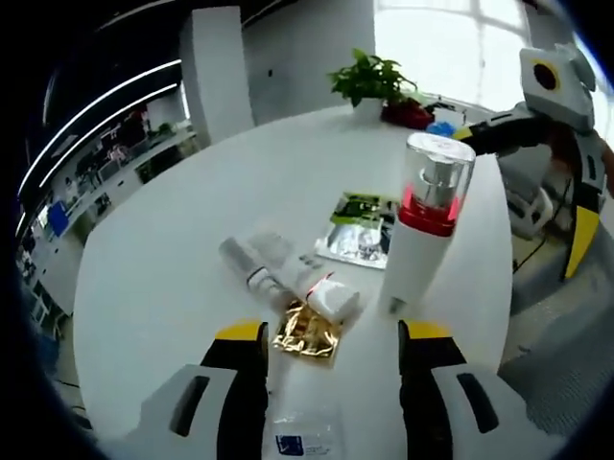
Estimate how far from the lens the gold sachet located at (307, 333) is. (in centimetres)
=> Looks like 18.0 cm.
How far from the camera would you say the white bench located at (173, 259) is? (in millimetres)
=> Looks like 267 mm.
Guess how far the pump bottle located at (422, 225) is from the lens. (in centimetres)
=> The camera is 10.7 cm from the pump bottle located at (422, 225).
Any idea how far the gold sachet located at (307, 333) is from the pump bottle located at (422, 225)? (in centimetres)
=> Straight line: 14.4 cm.
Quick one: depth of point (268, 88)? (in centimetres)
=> Point (268, 88) sits about 231.2 cm away.
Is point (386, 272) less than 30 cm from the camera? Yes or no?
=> Yes.
